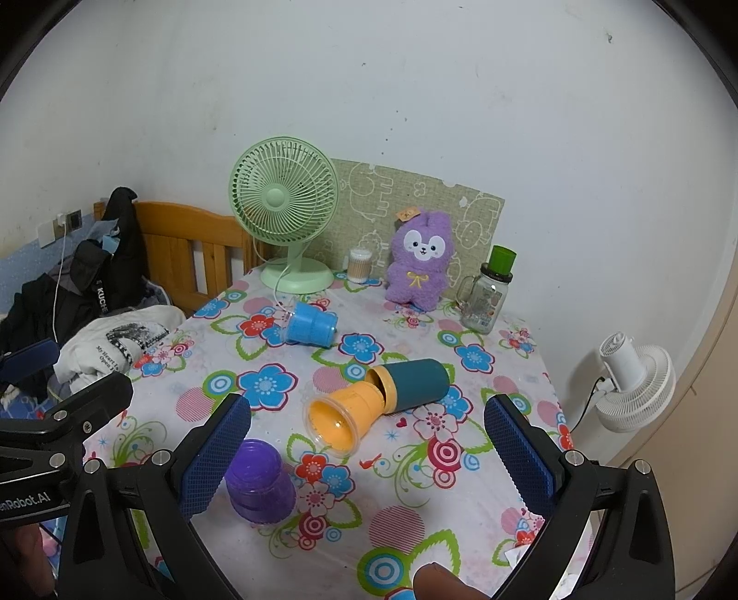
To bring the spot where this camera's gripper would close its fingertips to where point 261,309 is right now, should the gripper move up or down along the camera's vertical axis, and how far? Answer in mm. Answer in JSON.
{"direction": "up", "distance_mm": 50}

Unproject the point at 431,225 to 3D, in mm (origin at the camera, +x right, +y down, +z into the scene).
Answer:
(144, -200, 601)

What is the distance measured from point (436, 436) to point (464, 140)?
599 mm

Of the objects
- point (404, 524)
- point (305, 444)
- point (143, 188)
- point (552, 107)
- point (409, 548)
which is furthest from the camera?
point (143, 188)

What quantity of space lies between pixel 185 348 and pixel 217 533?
30.0 centimetres

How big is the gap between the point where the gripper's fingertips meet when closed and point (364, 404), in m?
0.188

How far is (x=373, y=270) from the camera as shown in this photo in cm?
72.8

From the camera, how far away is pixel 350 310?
0.583 m

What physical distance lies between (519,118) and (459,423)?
653 millimetres

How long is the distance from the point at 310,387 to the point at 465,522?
27.3 cm

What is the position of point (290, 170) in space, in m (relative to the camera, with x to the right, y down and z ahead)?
(-0.134, -0.256, 0.441)

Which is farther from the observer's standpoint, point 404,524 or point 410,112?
point 410,112

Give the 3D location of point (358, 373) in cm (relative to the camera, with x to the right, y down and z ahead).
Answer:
(-1.3, 8.8, 42.8)

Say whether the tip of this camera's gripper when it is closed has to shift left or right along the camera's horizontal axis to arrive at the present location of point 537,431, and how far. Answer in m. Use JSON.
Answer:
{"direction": "right", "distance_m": 0.056}

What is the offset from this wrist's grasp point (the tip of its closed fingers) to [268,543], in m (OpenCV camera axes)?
(-0.096, 0.182, 0.066)

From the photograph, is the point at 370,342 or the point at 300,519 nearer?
the point at 300,519

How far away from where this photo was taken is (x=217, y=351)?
410mm

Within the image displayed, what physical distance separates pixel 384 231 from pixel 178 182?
2.254 feet

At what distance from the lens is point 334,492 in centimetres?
26.0

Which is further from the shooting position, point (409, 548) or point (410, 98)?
point (410, 98)

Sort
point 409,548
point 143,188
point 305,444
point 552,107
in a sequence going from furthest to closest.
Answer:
point 143,188 > point 552,107 > point 305,444 > point 409,548

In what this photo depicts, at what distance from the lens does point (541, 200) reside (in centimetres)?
54.8

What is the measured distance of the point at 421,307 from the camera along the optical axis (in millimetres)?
626

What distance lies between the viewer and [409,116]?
20.59 inches

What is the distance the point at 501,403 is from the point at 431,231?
555mm

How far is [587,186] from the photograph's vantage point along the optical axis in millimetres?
495

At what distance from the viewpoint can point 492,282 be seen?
0.534 m
